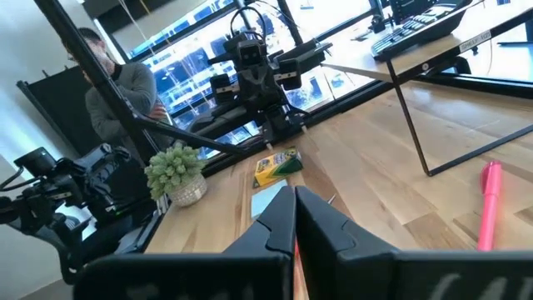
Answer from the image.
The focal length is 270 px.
How far away from the viewer does the pink-red marker sit? Round it. 12 in
lateral delta fingertips to the pink-red marker
Round it. right 9 in
